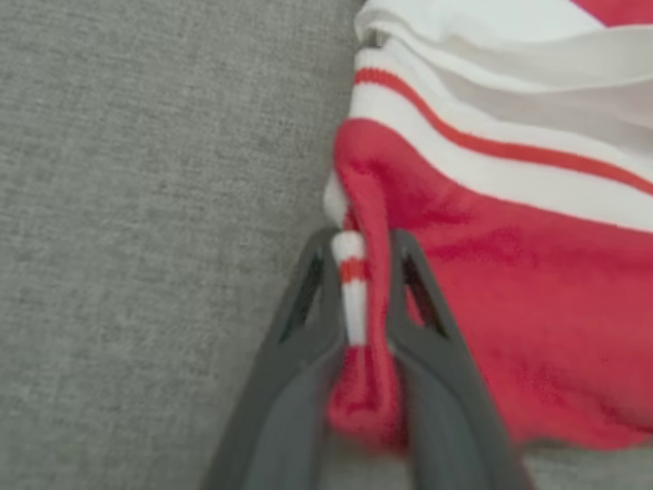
What is the true 3D distance from the surface at 571,315 to the surface at 399,168 in metres?
Answer:
0.047 meters.
what is distance between the surface at 607,169 and the surface at 157,455
Report lengths in metres.
Answer:
0.117 meters.
How far away does the surface at 571,315 sit from the point where this was shot in metres?
Answer:
0.124 meters.
Hey, which is nearer the camera, the surface at 607,169 or the surface at 399,168?
Answer:
The surface at 399,168.
How far from the surface at 513,236 is the surface at 469,224 in metres?
Answer:
0.010 meters.
At what distance from the camera does the surface at 157,455 appear in metres?
Answer:
0.105 meters.
So how far away from us is the surface at 513,236 in this picture in metres?
Answer:
0.130 meters.
What's the range from the camera to the surface at 469,224 in metres?
Answer:
0.129 meters.
